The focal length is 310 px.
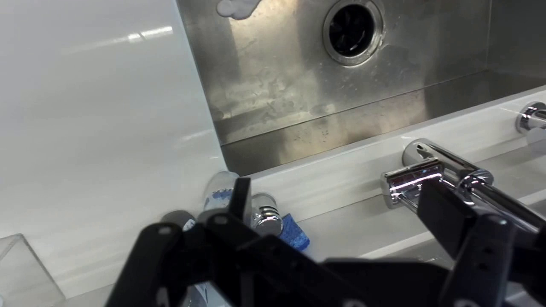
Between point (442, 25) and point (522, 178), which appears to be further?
point (442, 25)

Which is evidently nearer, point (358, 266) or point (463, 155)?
point (358, 266)

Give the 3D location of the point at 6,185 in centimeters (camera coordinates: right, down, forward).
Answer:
(-30.0, 3.5, 34.8)

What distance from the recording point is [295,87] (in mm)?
566

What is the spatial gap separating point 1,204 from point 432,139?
569 millimetres

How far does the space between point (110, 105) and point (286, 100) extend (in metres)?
0.30

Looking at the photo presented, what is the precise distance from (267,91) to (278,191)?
201 millimetres

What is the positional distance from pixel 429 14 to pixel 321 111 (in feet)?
0.88

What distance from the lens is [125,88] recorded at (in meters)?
0.34

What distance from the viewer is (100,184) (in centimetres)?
37.5

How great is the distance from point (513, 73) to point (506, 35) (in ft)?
0.25

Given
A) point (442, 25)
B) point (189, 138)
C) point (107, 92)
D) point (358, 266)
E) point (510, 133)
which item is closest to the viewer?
point (358, 266)

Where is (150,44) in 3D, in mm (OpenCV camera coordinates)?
(-133, -117, 334)

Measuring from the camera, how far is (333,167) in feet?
1.48

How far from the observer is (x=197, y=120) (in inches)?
14.83

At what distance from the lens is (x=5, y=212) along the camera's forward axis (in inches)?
14.11

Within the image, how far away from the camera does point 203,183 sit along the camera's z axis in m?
0.41

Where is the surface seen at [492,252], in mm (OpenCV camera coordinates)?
(62, 28, 90)

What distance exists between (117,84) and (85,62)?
0.117ft

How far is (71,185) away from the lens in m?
0.37

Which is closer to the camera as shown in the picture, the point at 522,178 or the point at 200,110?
the point at 200,110

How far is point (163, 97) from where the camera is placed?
35.7cm

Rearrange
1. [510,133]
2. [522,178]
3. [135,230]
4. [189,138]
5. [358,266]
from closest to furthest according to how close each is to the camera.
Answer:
[358,266] < [189,138] < [135,230] < [522,178] < [510,133]
